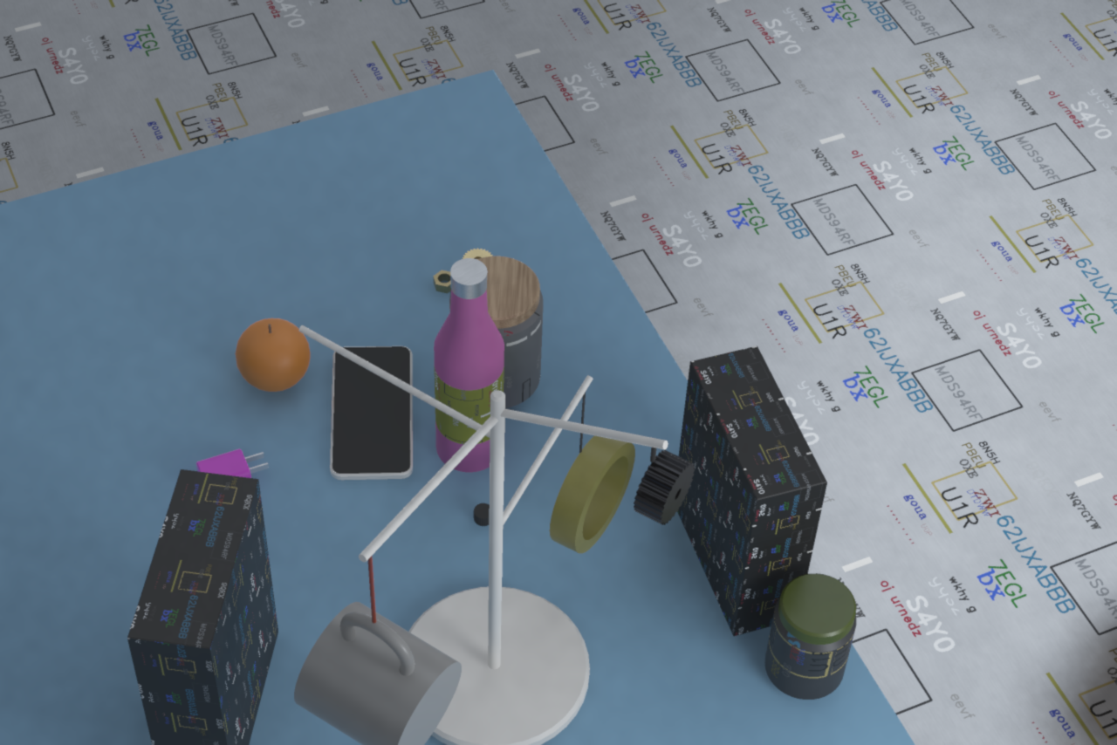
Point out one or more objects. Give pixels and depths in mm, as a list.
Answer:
- box [206, 615]: 1502 mm
- jar [811, 636]: 1646 mm

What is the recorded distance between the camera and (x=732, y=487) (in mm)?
1662

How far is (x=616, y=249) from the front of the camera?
324.3 cm

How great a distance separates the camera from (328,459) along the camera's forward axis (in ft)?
6.116

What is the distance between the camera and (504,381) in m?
1.871

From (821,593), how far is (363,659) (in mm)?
413

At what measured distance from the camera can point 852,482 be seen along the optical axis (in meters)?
2.963

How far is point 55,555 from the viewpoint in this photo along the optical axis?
1788 millimetres

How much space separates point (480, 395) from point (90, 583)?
0.368 metres

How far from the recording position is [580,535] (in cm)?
169.0

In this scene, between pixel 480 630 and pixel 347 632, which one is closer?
pixel 347 632

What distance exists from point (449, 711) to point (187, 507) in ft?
0.935

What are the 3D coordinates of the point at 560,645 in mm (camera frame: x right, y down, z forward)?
(2, 227, 1729)

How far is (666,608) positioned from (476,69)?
188.4cm

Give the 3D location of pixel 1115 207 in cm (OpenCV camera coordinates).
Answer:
(89.3, -26.5, 333.8)

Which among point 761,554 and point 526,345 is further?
point 526,345

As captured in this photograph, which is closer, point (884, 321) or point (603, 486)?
point (603, 486)

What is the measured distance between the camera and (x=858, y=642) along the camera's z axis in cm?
279.0
